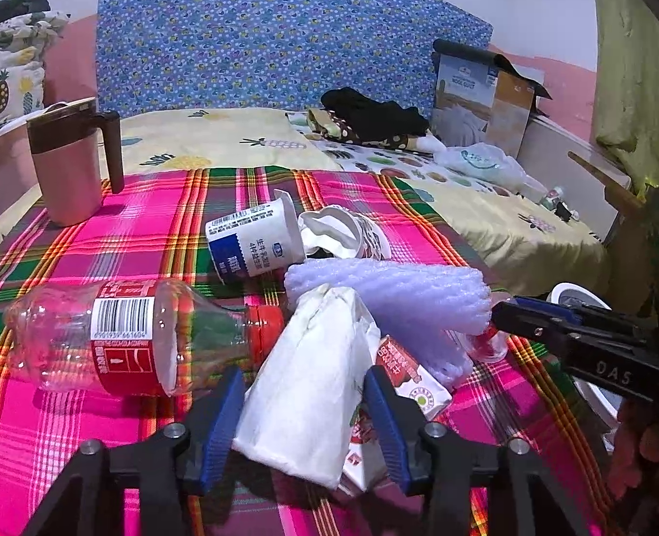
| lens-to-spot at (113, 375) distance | 9.7 cm |
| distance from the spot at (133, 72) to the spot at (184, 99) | 28.9 cm |
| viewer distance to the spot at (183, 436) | 6.3 cm |
